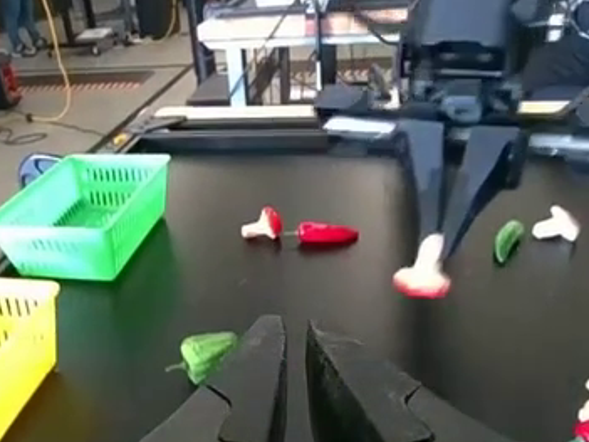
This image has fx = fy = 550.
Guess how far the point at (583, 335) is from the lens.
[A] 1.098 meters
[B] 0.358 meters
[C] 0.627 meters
[B]
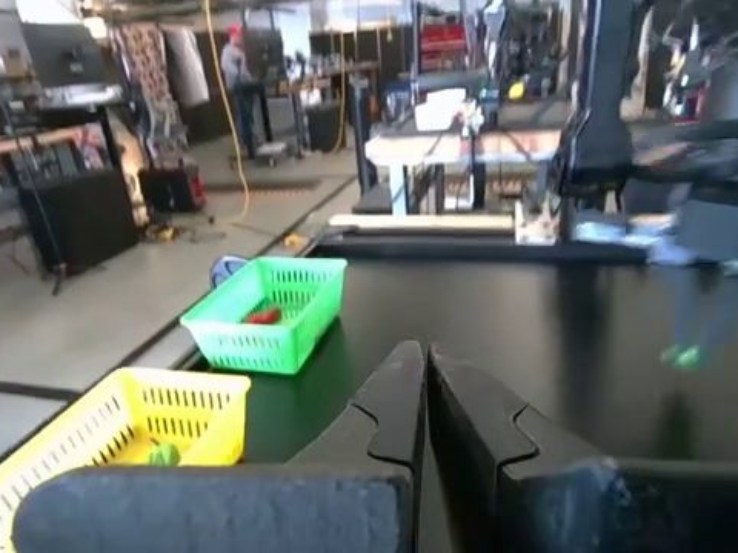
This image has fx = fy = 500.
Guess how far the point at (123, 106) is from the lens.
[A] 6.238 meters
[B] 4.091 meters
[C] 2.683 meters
[B]
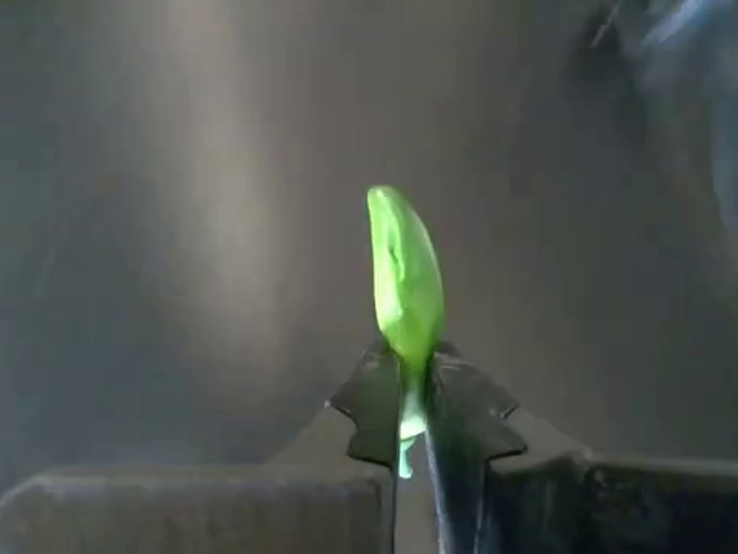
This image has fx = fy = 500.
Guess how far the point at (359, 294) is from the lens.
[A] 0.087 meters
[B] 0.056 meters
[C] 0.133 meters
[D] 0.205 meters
[D]
